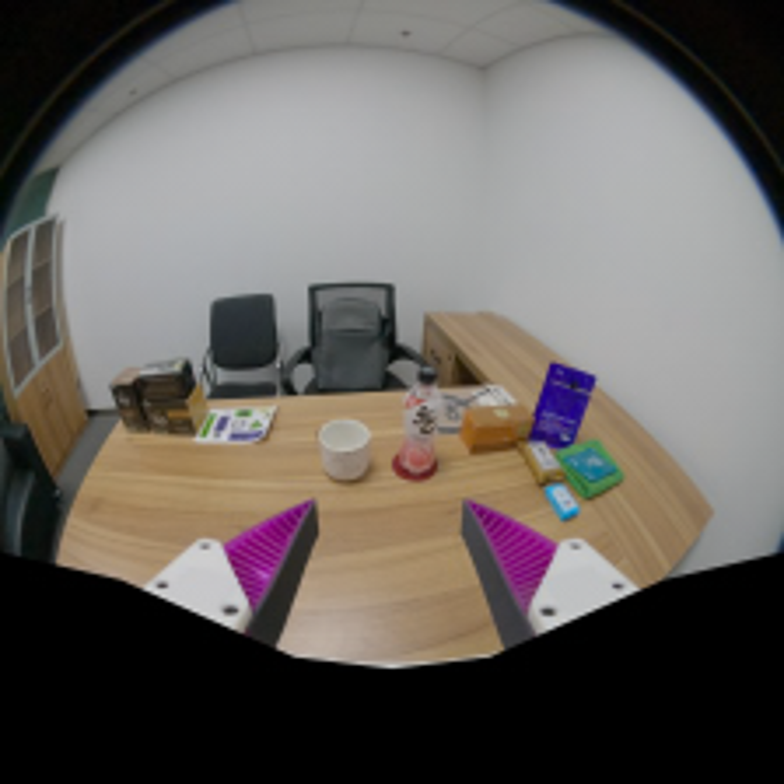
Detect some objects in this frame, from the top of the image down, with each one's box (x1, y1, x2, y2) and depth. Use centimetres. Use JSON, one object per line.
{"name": "black office chair", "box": [284, 284, 427, 396], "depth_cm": 133.0}
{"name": "black office chair", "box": [203, 294, 284, 399], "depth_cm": 144.1}
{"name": "dark brown box", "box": [136, 357, 196, 402], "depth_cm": 53.1}
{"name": "purple pouch", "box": [528, 364, 595, 448], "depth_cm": 61.4}
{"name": "clear plastic bottle", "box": [396, 368, 441, 480], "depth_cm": 49.2}
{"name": "brown cardboard box", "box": [144, 385, 206, 434], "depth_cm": 56.6}
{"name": "brown cardboard box", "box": [462, 406, 532, 452], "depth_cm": 60.0}
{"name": "white cup", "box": [318, 420, 371, 480], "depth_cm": 59.3}
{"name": "green packet", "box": [556, 441, 623, 497], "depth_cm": 58.6}
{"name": "small blue packet", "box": [564, 448, 616, 483], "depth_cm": 55.7}
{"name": "small blue packet", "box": [546, 483, 581, 522], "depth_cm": 48.4}

